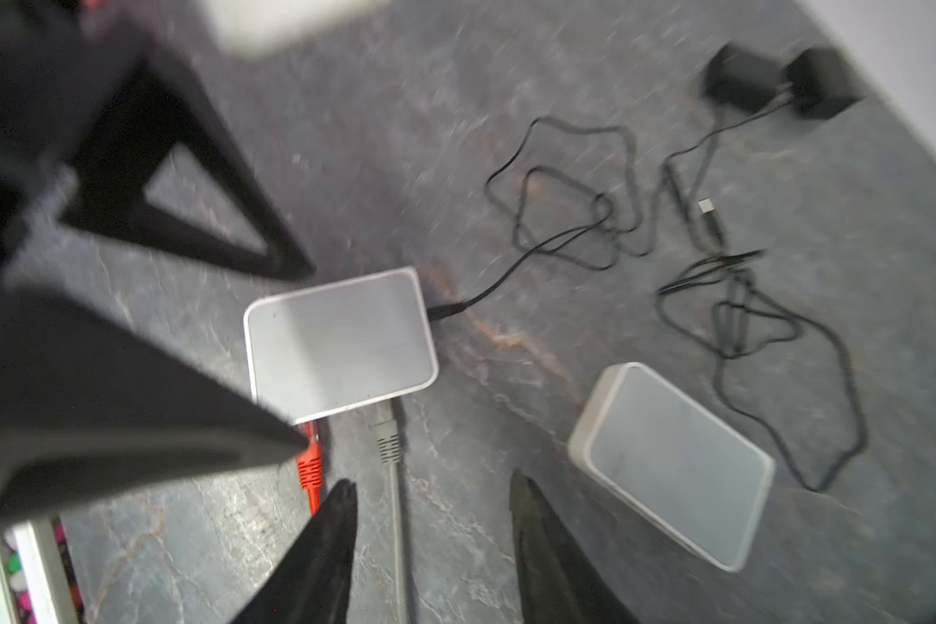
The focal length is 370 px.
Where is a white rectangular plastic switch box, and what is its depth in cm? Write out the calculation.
Pixel: (651, 445)
Opposite edges: (641, 513), (713, 414)
Span in the image = √((713 - 641)² + (513 - 414)²) = 122 px
Actual span ≈ 7.3 cm
Depth = focal length · actual span / span in the image = 370 · 7.3 / 122 = 22.1 cm
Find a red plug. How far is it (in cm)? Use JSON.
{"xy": [311, 470], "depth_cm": 20.9}
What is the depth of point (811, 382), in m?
0.26
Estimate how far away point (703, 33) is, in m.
0.34
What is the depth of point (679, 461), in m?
0.22
